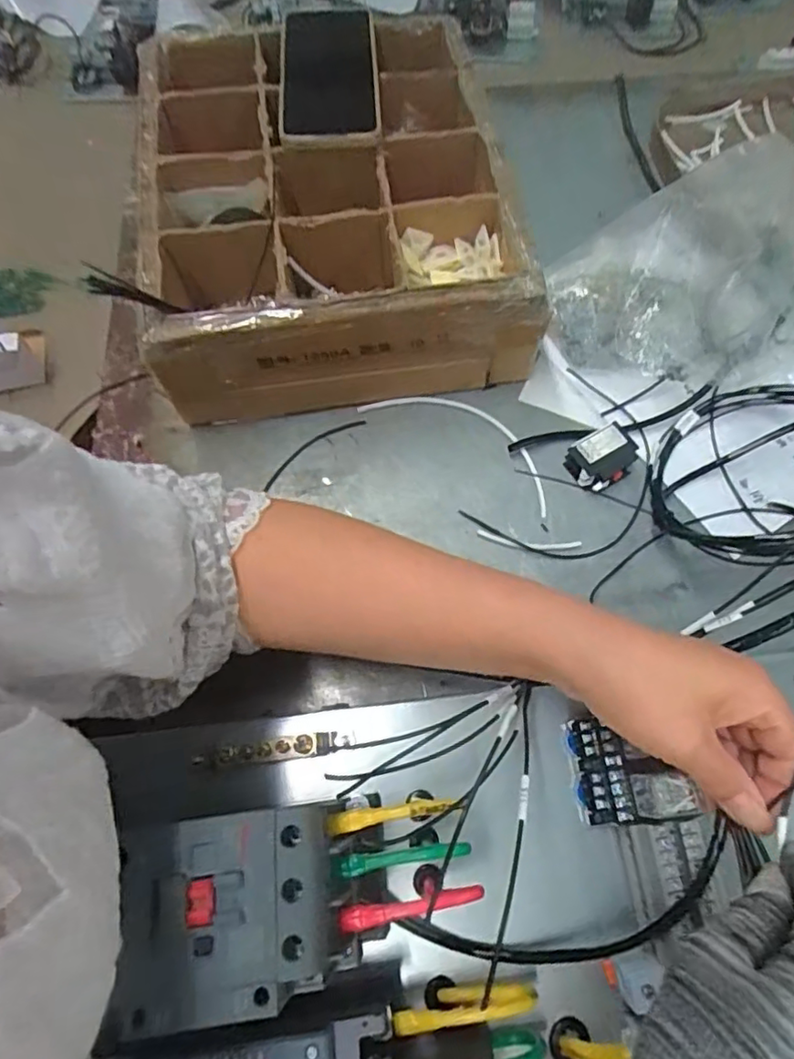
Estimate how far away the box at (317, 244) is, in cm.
49.0
